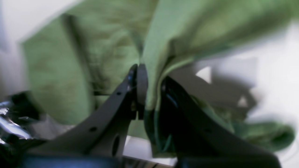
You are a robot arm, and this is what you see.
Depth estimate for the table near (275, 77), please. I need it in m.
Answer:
The camera is 0.134 metres from the table near (275, 77).
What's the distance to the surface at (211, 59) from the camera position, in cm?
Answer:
It's roughly 14.2 centimetres from the lens.
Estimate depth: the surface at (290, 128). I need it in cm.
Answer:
About 13.8 centimetres from the camera.
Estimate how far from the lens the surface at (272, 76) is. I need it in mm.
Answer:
Around 134 millimetres.
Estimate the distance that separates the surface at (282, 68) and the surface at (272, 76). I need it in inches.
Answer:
0.4 inches
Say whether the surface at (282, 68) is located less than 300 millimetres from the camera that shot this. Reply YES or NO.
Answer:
YES
